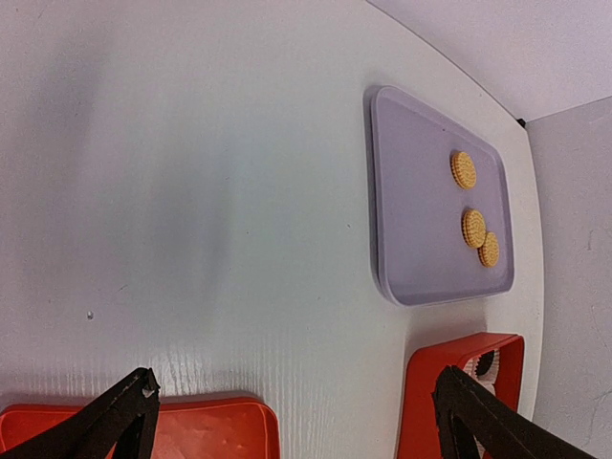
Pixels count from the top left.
TCP to the tray located at [421, 240] along tool axis: 213 mm.
lateral gap to the tray located at [421, 240]: 124 mm to the right.
